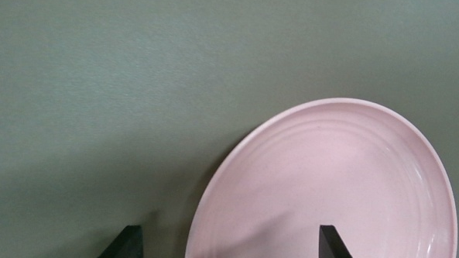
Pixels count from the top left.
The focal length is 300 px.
Which way should you move, and how far in each direction, so you point directly at the pink plate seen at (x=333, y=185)?
Answer: 70 mm to the right and 9 mm up in the gripper's own frame.
Along the gripper's axis, how far is the pink plate ahead of the jaws?
Answer: Roughly 54 mm.
